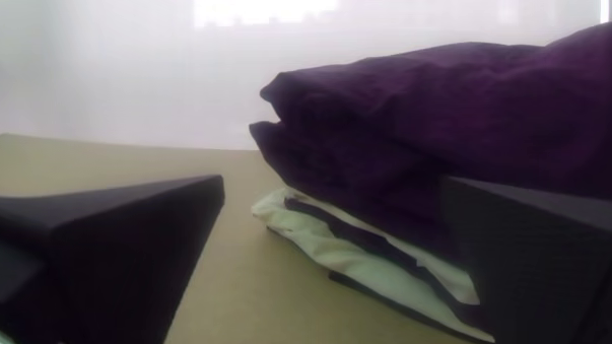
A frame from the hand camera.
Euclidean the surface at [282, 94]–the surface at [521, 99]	0.19 meters
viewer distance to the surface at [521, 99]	0.17 meters
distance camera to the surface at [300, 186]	0.29 meters
